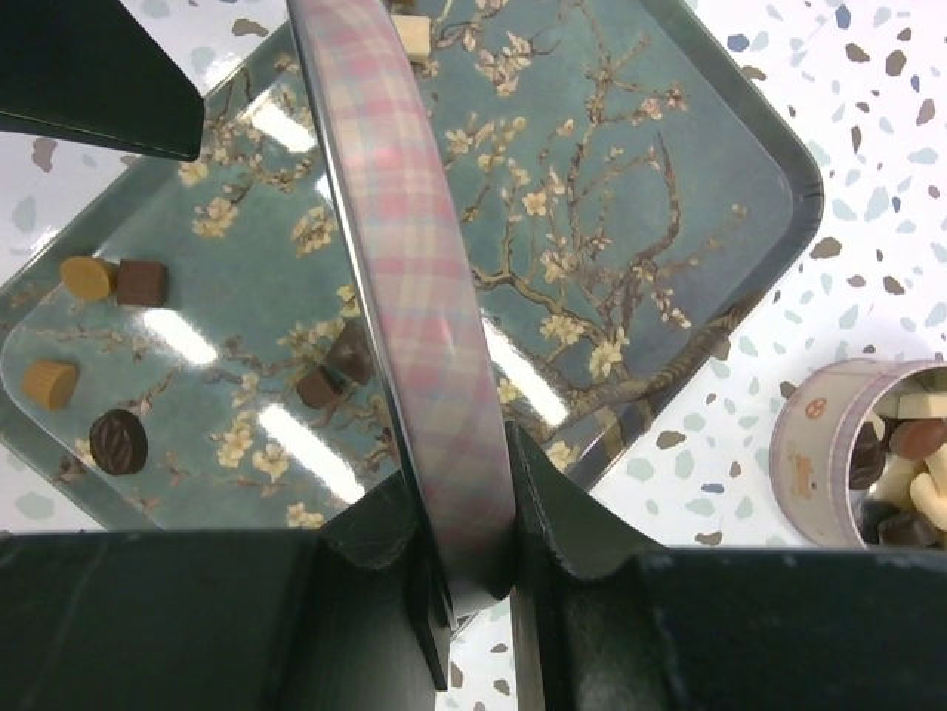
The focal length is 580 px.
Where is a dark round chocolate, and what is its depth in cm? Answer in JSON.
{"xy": [116, 436], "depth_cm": 30.5}
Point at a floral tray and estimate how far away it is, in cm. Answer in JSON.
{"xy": [637, 193], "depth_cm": 36.2}
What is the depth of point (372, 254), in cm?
6.8
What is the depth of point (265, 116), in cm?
32.5
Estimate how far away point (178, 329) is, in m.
0.320
